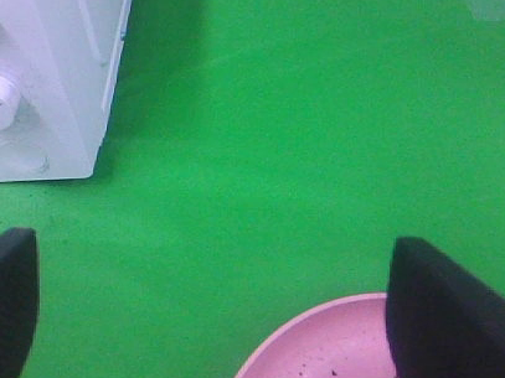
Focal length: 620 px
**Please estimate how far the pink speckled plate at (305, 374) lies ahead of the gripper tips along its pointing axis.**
~185 mm

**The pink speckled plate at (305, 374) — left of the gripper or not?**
Nope

